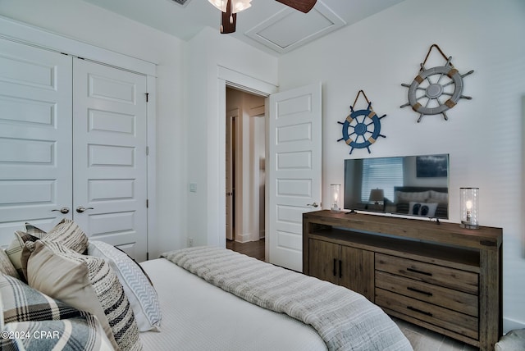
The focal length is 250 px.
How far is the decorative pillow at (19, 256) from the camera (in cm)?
100.2
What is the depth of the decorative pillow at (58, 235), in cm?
122.2
